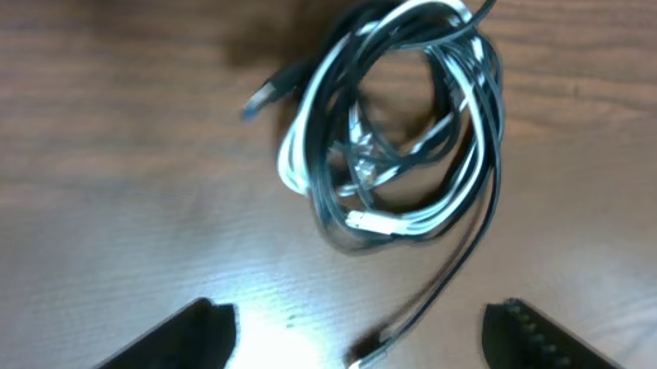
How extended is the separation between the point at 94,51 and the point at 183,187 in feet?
0.23

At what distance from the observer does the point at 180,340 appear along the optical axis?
0.255 feet

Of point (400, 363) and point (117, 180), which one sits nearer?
point (117, 180)

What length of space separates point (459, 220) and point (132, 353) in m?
0.22

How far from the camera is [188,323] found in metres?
0.08

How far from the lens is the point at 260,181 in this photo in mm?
212

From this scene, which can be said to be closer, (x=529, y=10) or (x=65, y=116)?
(x=65, y=116)

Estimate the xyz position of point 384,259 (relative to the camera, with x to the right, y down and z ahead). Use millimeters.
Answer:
(33, 44, 241)

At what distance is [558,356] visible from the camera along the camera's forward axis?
0.216ft

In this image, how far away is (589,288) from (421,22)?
0.802 ft

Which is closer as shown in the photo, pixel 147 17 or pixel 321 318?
pixel 147 17

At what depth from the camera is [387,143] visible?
0.21 m

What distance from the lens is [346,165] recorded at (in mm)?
215

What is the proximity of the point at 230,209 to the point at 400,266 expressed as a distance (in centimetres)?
10.5

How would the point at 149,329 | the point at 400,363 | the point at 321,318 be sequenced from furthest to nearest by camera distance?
1. the point at 400,363
2. the point at 321,318
3. the point at 149,329

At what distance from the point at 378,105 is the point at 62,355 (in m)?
0.19

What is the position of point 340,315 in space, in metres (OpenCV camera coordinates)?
(0.007, 0.075, 0.237)

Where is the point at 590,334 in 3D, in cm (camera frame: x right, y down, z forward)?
(20.7, 11.8, 31.0)

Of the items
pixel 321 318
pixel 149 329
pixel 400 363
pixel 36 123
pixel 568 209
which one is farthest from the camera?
pixel 568 209

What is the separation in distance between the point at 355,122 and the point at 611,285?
26.4 cm

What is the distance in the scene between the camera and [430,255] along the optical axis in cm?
25.1

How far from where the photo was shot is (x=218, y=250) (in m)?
0.21

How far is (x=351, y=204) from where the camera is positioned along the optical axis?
0.749ft
